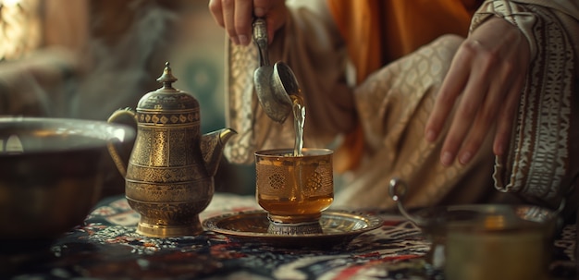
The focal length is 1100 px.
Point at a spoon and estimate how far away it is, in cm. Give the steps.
Location: (272, 79)
Endpoints: (257, 18), (283, 121)
Size in the image = sqrt((283 - 257)^2 + (121 - 18)^2) = 106 px
Actual size ≈ 10.5 cm
Depth = focal length * actual size / size in the image = 1100 * 10.5 / 106 = 109.0 cm
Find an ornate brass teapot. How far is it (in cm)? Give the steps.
Location: (169, 162)
Endpoints: (167, 62), (169, 236)
Size in the image = sqrt((169 - 167)^2 + (236 - 62)^2) = 174 px
Actual size ≈ 16.6 cm
Depth = focal length * actual size / size in the image = 1100 * 16.6 / 174 = 104.9 cm
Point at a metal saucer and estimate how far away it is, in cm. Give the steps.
Location: (260, 226)
Endpoints: (204, 226), (378, 226)
Size in the image = 378 - 204 = 174 px
Actual size ≈ 16.8 cm
Depth = focal length * actual size / size in the image = 1100 * 16.8 / 174 = 106.2 cm
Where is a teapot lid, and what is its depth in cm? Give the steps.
Location: (167, 95)
Endpoints: (141, 98), (192, 96)
Size in the image = sqrt((192 - 141)^2 + (98 - 96)^2) = 51 px
Actual size ≈ 5.0 cm
Depth = focal length * actual size / size in the image = 1100 * 5.0 / 51 = 107.8 cm
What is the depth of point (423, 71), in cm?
134.6
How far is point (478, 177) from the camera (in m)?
1.352
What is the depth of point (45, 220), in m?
0.914
